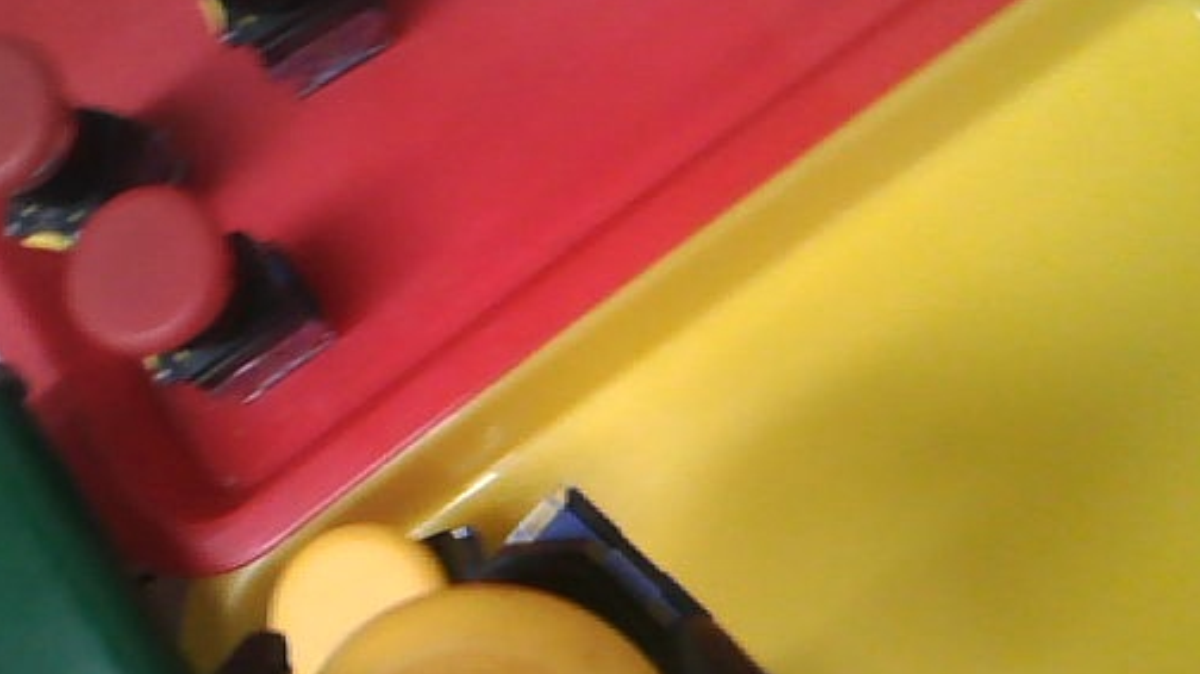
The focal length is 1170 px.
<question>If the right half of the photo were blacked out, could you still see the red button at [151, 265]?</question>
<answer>yes</answer>
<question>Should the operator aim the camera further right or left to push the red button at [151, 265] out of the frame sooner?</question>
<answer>right</answer>
